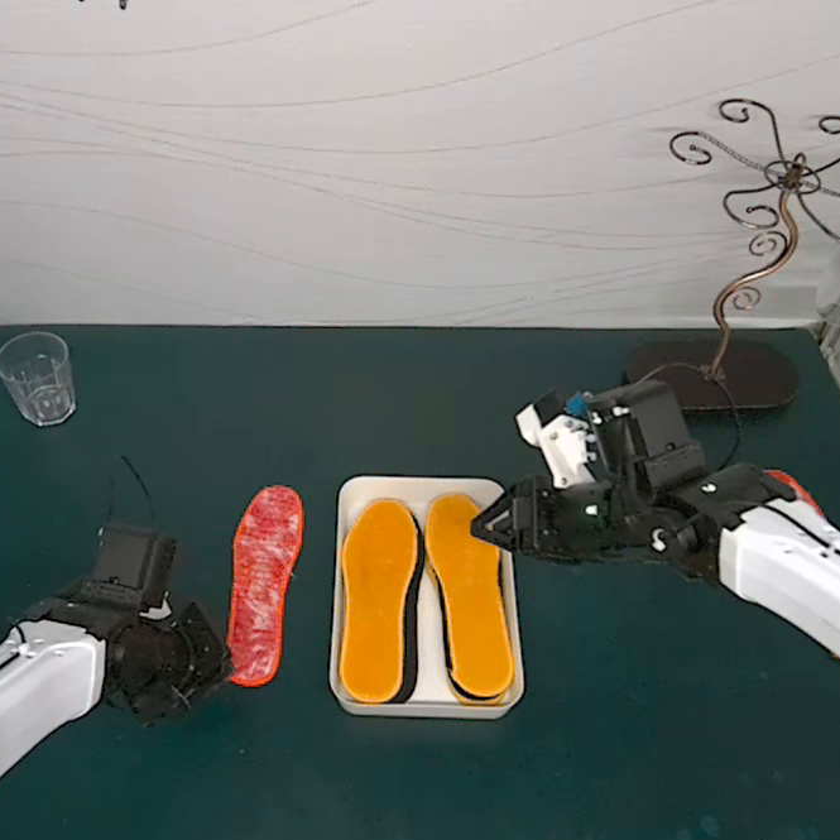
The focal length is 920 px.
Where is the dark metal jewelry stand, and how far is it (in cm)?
(711, 377), 118.1 cm
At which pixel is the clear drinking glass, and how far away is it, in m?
(36, 368), 1.149 m
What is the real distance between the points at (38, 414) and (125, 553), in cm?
47.0
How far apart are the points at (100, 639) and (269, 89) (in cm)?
62.0
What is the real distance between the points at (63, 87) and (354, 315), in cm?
46.5
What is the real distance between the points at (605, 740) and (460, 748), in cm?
14.2
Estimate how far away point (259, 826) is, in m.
0.848
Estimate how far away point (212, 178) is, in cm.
109.2
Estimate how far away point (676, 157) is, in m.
0.945
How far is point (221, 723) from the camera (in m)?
0.916
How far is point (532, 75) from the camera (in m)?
0.993
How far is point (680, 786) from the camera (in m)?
0.888
